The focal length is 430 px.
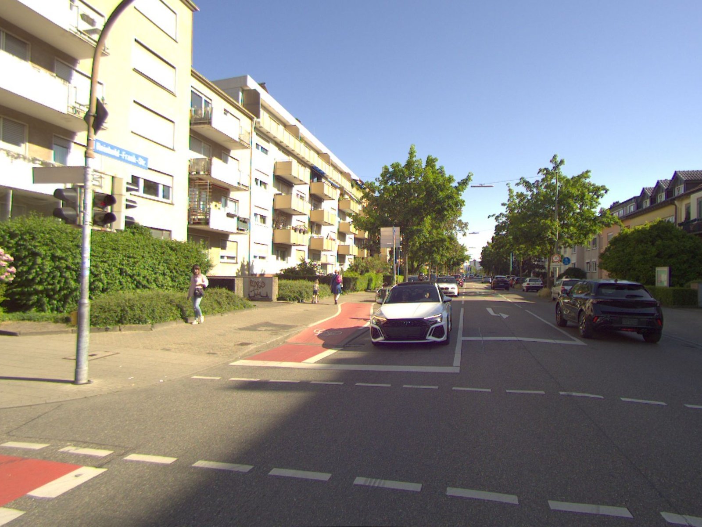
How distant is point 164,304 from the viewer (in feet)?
40.4

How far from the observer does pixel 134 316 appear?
1151cm

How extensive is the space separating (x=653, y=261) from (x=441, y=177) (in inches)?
562

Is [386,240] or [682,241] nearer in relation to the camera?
[386,240]

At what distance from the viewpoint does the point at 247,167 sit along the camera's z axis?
3177 centimetres

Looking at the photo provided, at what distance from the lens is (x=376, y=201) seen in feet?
101

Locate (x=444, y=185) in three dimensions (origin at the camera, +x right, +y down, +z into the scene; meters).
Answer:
(6.00, -4.77, 27.62)

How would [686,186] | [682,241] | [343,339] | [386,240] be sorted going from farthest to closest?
[686,186], [682,241], [386,240], [343,339]

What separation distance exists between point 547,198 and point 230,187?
78.7 ft

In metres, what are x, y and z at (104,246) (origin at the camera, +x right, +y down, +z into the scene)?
(-7.38, -0.50, 13.05)

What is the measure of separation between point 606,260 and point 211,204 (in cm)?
2598

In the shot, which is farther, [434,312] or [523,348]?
[434,312]

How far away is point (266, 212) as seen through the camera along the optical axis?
3507 cm

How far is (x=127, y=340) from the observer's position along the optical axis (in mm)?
9575

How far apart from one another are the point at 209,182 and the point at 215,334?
18801mm

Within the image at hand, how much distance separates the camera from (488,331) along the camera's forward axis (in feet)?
38.0

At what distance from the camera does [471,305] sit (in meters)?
20.2

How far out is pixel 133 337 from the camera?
9.92 meters

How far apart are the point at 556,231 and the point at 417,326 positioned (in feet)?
94.4

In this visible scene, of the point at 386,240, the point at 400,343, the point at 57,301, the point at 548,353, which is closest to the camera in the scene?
the point at 548,353

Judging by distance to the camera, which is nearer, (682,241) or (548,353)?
(548,353)

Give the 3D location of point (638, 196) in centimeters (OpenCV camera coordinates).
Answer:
(3079, -692, 4582)

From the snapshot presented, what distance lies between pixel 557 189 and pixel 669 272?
956 centimetres
